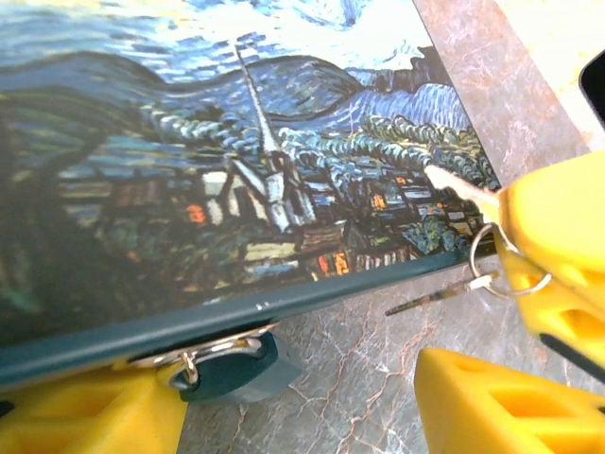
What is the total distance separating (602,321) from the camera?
0.07 metres

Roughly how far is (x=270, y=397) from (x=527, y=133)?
352 mm

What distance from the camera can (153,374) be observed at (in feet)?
0.25

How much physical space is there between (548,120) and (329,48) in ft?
1.38

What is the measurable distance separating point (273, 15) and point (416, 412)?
151 millimetres

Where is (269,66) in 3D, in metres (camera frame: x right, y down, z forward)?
(-0.005, -0.031, 0.071)

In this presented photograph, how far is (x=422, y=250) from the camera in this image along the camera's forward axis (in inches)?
2.88

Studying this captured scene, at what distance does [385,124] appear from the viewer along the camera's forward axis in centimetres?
8.0

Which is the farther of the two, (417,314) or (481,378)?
(417,314)

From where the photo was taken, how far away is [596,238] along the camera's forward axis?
62 millimetres

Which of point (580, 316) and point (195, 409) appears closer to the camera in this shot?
point (580, 316)

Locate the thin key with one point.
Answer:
(458, 187)

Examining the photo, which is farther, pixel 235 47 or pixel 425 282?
pixel 425 282

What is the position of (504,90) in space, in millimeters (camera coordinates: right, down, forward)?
(203, -135, 362)

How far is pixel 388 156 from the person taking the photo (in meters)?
0.08

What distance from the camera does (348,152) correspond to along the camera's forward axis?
7.2 centimetres

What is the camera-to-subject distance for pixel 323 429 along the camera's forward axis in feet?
0.42

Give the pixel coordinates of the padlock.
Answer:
(237, 367)
